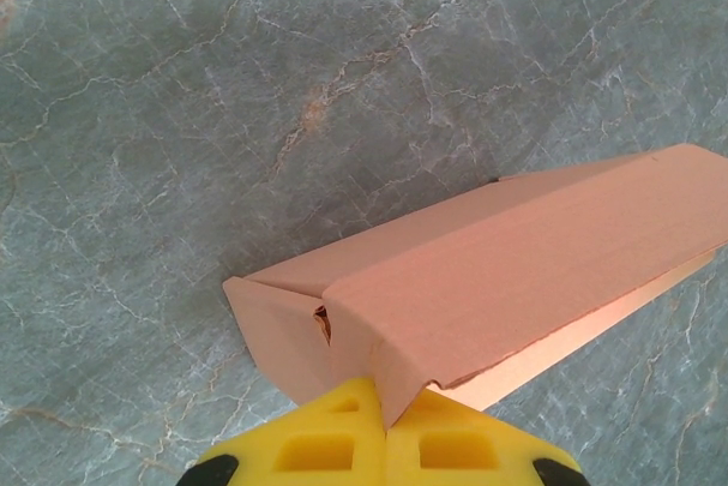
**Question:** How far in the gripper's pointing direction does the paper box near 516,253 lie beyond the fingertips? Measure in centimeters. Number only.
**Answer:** 2.7

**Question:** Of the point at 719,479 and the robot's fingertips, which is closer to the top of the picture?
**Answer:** the robot's fingertips

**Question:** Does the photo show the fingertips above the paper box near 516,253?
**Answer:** no

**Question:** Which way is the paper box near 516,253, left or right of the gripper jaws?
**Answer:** right

